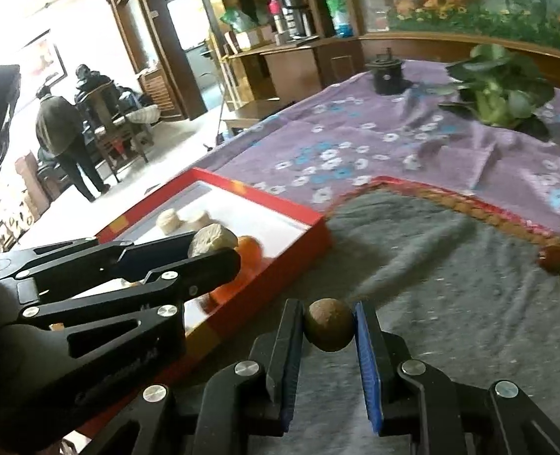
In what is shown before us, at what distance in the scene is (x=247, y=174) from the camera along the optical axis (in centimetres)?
41.7

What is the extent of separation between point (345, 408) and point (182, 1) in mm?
4880

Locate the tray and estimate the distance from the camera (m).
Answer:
(301, 216), 0.270 m

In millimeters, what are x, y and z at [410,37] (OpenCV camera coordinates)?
(543, -854, 1072)

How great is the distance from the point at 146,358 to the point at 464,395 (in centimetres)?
9.1

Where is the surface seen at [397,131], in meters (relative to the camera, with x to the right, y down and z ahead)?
(0.158, -0.133, 0.384)

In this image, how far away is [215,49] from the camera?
6.517 ft

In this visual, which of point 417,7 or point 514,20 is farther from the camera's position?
point 417,7

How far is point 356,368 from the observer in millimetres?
171

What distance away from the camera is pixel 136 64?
12.786ft

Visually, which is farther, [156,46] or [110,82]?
[156,46]

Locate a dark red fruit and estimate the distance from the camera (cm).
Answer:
(549, 257), 15.5 cm

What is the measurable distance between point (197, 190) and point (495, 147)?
1.281 ft

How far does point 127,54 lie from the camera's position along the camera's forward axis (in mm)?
3813

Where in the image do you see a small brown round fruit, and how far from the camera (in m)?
[328, 323], 0.110 m

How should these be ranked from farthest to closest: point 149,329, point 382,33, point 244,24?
point 244,24 > point 382,33 > point 149,329

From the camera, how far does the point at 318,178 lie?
0.350 m

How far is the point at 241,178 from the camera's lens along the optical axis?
0.415 m

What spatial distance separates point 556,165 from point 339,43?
4.563 feet

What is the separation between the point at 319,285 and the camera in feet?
0.751

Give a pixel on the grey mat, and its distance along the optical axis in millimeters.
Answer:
(493, 327), 155 millimeters
